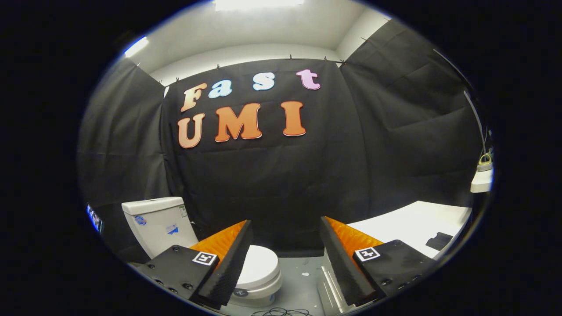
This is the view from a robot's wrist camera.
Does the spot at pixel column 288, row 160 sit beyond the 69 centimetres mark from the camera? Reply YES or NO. YES
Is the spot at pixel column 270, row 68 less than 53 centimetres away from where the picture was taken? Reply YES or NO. NO
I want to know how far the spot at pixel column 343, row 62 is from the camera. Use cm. 117.8 centimetres
